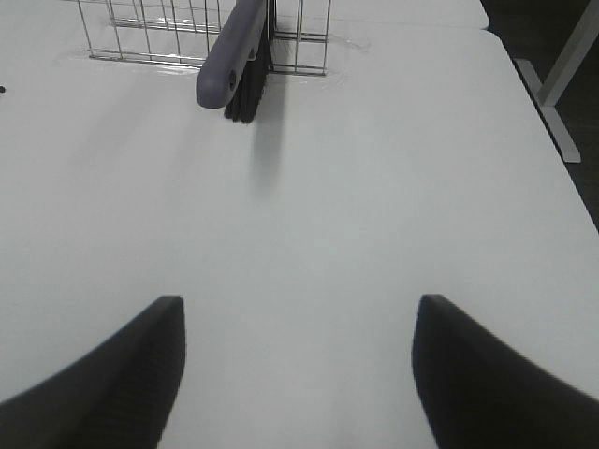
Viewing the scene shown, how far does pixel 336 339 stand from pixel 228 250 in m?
0.123

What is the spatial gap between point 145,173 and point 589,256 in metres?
0.427

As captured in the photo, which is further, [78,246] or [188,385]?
[78,246]

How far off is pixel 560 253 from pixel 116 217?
408 millimetres

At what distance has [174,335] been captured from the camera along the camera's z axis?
10.8 centimetres

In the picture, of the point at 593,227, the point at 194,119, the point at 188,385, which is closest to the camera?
the point at 188,385

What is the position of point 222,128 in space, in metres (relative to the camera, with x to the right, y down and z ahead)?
(-0.086, -0.089, 0.521)

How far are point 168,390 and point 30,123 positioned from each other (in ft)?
1.630

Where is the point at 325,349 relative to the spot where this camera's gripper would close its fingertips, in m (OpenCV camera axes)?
(0.019, 0.077, 0.240)

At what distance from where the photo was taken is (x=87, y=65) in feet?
1.912

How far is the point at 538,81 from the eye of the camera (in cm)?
202.9

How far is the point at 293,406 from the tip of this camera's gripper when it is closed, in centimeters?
23.8

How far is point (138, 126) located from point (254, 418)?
13.18 inches

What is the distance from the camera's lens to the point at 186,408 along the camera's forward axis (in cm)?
32.8

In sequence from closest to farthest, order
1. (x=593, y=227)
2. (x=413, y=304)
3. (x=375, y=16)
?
(x=413, y=304) < (x=593, y=227) < (x=375, y=16)

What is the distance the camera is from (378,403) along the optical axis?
0.336 m

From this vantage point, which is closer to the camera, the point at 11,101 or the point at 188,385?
the point at 188,385

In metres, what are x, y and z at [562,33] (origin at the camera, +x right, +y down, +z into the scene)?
(1.279, -0.855, 2.306)

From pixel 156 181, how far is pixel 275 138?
0.134 m

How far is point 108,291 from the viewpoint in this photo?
0.382m

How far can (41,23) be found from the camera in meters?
0.635

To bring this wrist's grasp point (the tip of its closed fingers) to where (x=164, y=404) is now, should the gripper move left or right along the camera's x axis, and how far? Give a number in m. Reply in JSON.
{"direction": "left", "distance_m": 0.030}

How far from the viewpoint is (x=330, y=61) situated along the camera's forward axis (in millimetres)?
616

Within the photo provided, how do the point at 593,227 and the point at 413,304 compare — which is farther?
the point at 593,227

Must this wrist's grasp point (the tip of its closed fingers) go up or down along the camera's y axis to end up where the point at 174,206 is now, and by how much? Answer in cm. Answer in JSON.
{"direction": "up", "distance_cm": 3.3}

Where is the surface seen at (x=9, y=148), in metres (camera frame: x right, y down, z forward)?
(-0.296, -0.061, 0.483)

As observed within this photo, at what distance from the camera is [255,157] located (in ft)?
1.621
